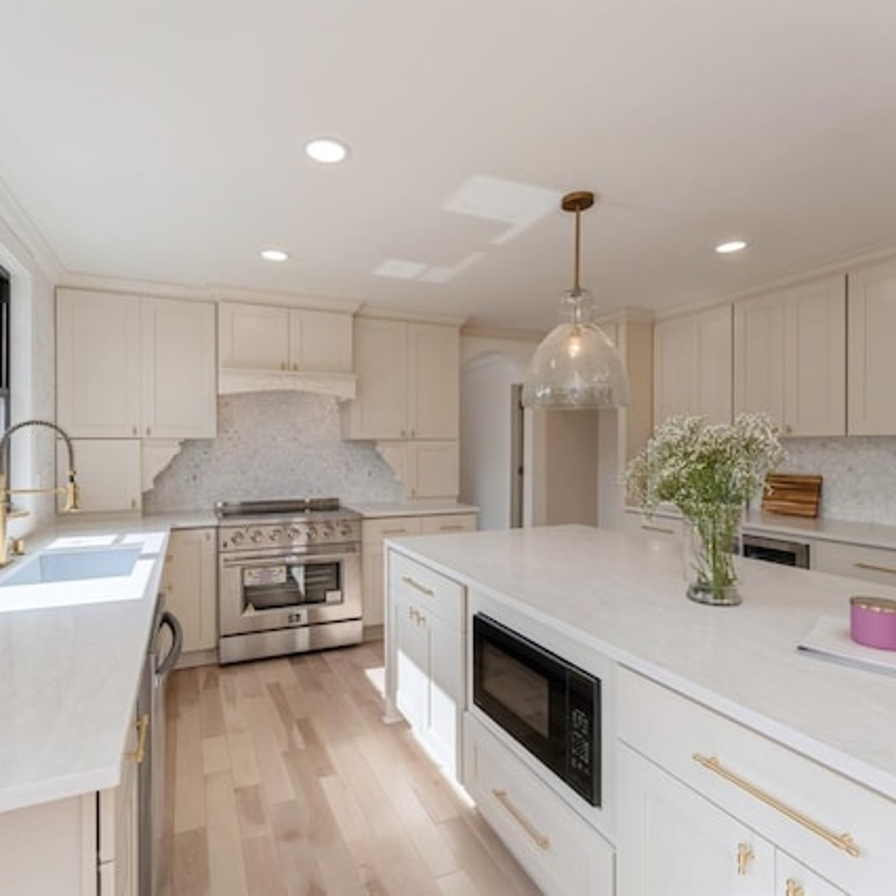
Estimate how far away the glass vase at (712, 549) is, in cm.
152.1
